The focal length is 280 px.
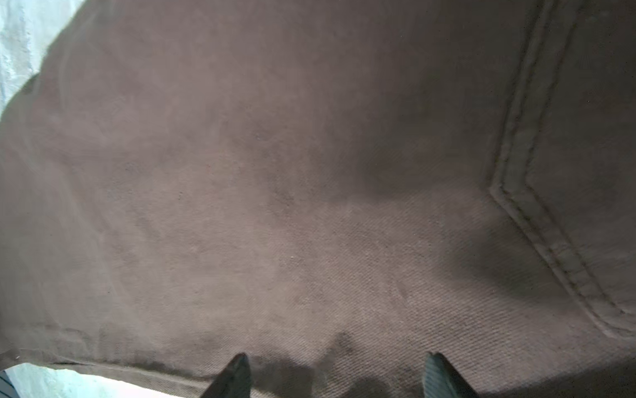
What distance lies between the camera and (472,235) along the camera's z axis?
0.370ft

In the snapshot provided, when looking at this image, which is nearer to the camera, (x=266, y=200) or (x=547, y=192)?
(x=547, y=192)

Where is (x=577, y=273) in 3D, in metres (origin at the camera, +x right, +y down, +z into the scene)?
(0.097, 0.026, 0.098)

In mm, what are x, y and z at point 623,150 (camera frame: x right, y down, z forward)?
(99, -15, 85)

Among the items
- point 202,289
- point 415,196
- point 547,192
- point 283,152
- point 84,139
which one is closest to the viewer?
point 547,192

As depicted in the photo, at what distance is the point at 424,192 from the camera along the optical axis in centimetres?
11.8

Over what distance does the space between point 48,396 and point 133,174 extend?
46.6cm

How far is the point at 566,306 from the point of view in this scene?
0.101m

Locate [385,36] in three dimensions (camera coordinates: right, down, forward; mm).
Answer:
(27, -59, 110)

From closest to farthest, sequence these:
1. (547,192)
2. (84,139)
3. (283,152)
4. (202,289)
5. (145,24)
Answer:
(547,192) → (283,152) → (145,24) → (202,289) → (84,139)

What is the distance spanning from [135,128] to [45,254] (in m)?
0.216

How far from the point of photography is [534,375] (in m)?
0.111

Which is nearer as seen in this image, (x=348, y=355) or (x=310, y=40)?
(x=310, y=40)

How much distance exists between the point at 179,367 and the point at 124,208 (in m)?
0.131

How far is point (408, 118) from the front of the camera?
0.371 ft

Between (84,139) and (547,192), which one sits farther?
(84,139)

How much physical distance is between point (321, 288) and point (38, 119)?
0.854ft

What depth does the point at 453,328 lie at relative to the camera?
0.125 m

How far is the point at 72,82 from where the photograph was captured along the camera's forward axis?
0.205 meters

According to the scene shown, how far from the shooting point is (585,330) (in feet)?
0.329

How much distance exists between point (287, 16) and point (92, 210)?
0.705 feet

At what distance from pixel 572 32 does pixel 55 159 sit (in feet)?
1.082

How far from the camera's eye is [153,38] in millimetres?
161
